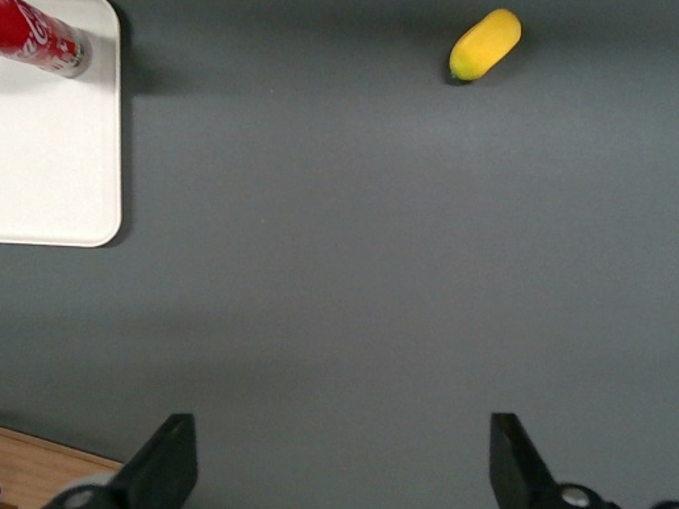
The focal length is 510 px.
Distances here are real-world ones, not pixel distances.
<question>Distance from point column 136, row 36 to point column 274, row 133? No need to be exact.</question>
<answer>~17 centimetres</answer>
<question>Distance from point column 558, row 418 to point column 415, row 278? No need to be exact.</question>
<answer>~26 centimetres</answer>
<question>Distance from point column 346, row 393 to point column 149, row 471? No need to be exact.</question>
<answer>~50 centimetres</answer>
